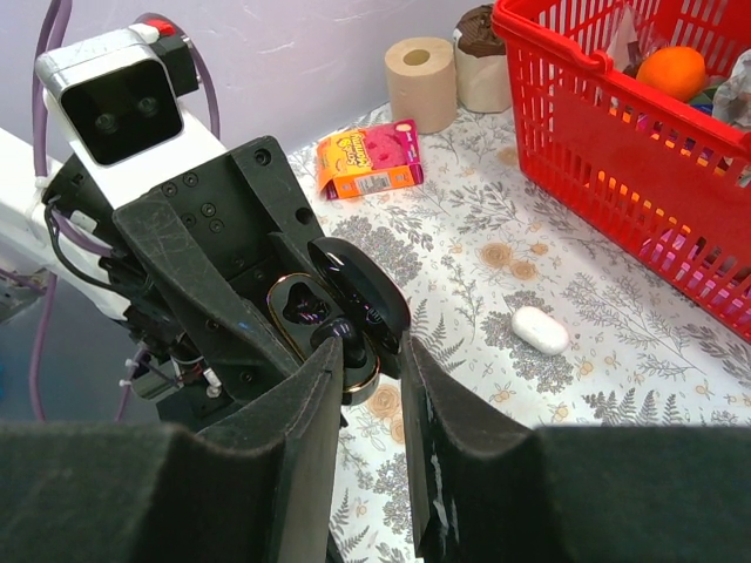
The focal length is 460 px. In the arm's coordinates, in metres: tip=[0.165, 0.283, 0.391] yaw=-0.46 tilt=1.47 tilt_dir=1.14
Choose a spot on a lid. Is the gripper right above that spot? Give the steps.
Lid: pixel (373, 302)
Where the gripper would land: (381, 365)
Error right in the picture ≈ 0.001 m
Error up in the picture ≈ 0.015 m
Picture right, in the arm's axes = (cos(yaw), sin(yaw)) = (cos(-0.46), sin(-0.46)) = (0.896, -0.444)
Picture up, in the arm's axes = (-sin(yaw), cos(yaw)) = (0.444, 0.896)
Move = error right × picture right + error up × picture up = 0.001 × (0.896, -0.444) + 0.015 × (0.444, 0.896) = (0.008, 0.013) m
Goal = tip + move = (0.165, 0.283) + (0.008, 0.013) = (0.173, 0.296) m
Distance to move = √(0.008² + 0.013²) = 0.015 m
Lined up (within 0.02 m)? 0.015 < 0.02, so yes
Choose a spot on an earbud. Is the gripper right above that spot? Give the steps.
Earbud: pixel (340, 327)
Where the gripper would land: (381, 365)
Error right in the picture ≈ -0.014 m
Error up in the picture ≈ 0.012 m
Picture right, in the arm's axes = (cos(yaw), sin(yaw)) = (cos(-0.46), sin(-0.46)) = (0.896, -0.444)
Picture up, in the arm's axes = (-sin(yaw), cos(yaw)) = (0.444, 0.896)
Move = error right × picture right + error up × picture up = -0.014 × (0.896, -0.444) + 0.012 × (0.444, 0.896) = (-0.007, 0.017) m
Goal = tip + move = (0.165, 0.283) + (-0.007, 0.017) = (0.158, 0.300) m
Distance to move = √((-0.007)² + 0.017²) = 0.018 m
Lined up (within 0.02 m)? 0.018 < 0.02, so yes
